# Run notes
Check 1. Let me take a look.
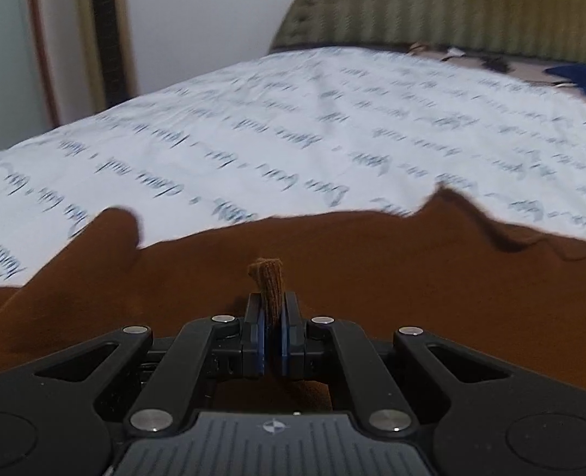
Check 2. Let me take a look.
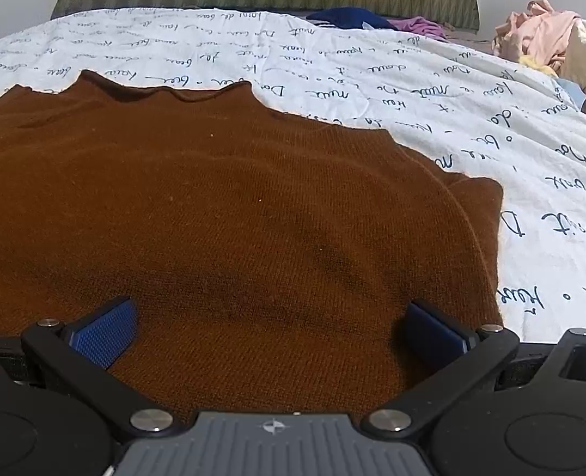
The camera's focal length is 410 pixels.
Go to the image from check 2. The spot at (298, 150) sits 24.6 centimeters from the camera.
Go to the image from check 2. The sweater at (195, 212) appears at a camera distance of 18.4 centimeters.
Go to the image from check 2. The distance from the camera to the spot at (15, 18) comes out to 88.5 centimeters.
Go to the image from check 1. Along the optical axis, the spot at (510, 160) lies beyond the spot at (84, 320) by 20.0 centimeters.
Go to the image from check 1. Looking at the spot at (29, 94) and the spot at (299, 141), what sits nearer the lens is the spot at (299, 141).
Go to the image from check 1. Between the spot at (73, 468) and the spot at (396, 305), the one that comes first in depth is the spot at (73, 468).
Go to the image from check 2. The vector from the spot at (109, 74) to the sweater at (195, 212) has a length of 28.4 centimeters.
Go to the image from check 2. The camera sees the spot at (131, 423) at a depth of 5.6 centimeters.
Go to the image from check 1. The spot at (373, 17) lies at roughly 104.0 centimeters from the camera.
